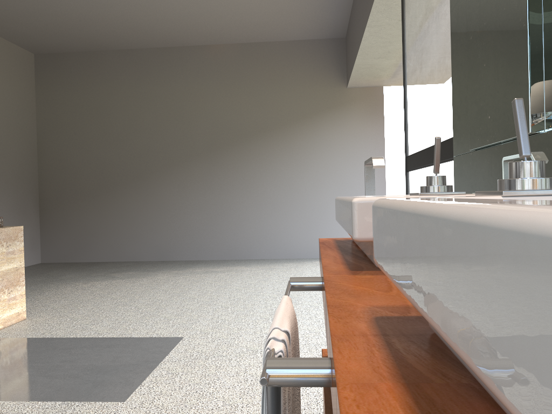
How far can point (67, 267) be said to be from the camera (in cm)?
637

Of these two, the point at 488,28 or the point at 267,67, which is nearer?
the point at 488,28

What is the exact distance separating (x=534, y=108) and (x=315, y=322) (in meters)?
2.48

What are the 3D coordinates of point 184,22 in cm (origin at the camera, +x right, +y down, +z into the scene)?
(-111, -218, 580)

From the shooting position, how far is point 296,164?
658 cm

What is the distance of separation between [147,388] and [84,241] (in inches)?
202

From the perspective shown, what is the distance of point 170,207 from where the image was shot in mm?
6725

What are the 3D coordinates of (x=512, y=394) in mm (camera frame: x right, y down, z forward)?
(92, 74, 185)

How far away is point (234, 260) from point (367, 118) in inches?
104

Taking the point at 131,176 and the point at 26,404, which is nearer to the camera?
the point at 26,404

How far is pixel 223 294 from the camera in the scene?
14.0ft

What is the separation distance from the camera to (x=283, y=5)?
5.36m

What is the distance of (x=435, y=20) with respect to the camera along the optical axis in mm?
6316

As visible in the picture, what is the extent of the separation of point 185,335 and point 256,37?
14.9ft

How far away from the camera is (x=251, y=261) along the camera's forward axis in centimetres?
641

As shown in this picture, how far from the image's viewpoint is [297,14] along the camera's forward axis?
5.64 meters

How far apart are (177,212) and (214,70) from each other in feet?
6.73

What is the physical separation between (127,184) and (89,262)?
4.04 ft

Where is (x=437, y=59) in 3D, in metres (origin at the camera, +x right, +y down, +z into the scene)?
(2.37, -2.10, 6.99)

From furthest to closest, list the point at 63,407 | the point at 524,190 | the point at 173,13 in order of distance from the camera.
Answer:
the point at 173,13, the point at 63,407, the point at 524,190

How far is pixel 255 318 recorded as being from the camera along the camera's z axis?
3404mm

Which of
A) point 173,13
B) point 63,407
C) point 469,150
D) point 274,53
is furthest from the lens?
point 274,53

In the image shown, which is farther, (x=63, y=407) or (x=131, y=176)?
(x=131, y=176)
